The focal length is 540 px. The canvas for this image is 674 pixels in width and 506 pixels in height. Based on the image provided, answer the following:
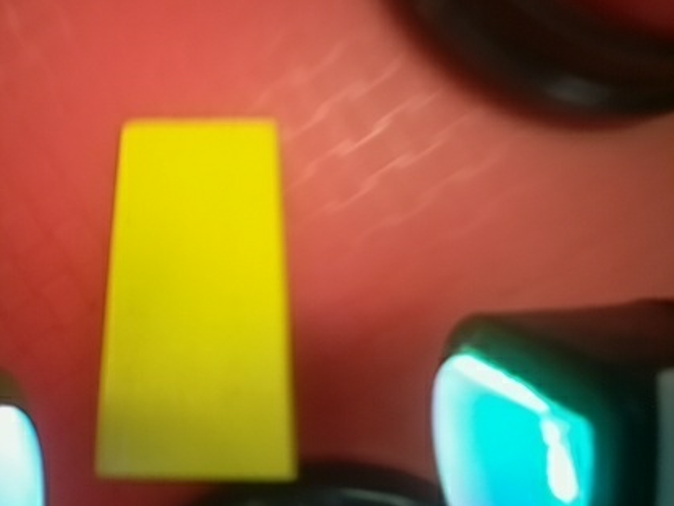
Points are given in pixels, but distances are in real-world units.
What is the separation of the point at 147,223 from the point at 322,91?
0.142 ft

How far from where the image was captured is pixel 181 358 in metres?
0.081

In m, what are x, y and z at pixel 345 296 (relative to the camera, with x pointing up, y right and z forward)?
(-0.008, 0.002, 0.105)

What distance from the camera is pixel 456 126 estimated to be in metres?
0.108

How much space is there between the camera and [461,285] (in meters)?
0.109

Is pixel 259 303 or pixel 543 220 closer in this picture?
pixel 259 303

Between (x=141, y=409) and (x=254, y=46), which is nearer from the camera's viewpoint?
(x=141, y=409)

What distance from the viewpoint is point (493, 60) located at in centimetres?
10.1

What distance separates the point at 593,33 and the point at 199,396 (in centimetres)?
8.7

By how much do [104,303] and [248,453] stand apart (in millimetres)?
41

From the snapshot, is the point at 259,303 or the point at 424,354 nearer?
the point at 259,303

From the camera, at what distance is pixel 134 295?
3.24 inches

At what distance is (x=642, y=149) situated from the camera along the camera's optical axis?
115 millimetres

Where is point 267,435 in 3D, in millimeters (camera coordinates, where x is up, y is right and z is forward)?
(-27, -10, 81)

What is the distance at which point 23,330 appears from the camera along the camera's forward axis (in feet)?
0.311

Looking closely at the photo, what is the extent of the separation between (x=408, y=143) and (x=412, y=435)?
5.7 centimetres

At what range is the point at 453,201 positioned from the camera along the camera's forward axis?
109mm

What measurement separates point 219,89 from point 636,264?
91mm

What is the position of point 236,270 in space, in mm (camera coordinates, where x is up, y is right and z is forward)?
(-3, -16, 86)

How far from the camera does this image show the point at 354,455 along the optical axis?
106mm
